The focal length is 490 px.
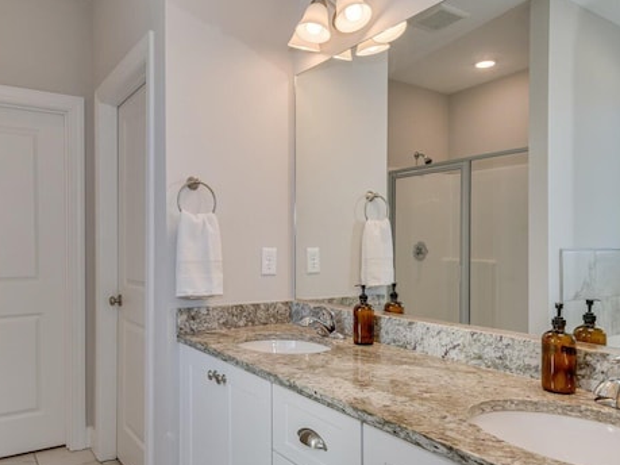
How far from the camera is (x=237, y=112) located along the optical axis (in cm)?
204

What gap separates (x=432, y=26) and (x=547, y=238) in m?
0.80

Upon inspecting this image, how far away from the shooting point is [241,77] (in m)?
2.05

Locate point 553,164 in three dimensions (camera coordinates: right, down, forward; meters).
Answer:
(0.64, -0.18, 1.33)

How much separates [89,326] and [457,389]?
7.61 ft

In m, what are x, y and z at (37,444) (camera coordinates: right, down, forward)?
(-1.56, 1.21, 2.71)

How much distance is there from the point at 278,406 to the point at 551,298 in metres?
0.77

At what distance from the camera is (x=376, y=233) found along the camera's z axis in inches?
73.2

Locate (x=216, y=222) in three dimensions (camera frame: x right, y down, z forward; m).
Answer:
(-0.36, -0.04, 1.90)

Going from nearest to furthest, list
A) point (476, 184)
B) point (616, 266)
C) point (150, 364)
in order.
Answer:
point (616, 266) → point (476, 184) → point (150, 364)

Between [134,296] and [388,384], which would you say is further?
[134,296]

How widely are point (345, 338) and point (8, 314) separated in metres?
1.98

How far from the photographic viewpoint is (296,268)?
7.19 feet

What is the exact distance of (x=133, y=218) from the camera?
2.49 metres

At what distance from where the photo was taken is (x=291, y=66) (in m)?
2.22

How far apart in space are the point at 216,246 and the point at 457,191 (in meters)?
0.89

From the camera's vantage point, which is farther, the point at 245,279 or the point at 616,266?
the point at 245,279

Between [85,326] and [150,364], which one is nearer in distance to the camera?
[150,364]

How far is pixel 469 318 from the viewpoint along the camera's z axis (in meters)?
1.50

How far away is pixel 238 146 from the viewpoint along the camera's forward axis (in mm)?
2037

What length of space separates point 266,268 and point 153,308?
500 millimetres

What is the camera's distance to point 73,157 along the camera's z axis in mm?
2794

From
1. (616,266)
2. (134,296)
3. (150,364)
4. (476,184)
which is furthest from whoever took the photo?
(134,296)
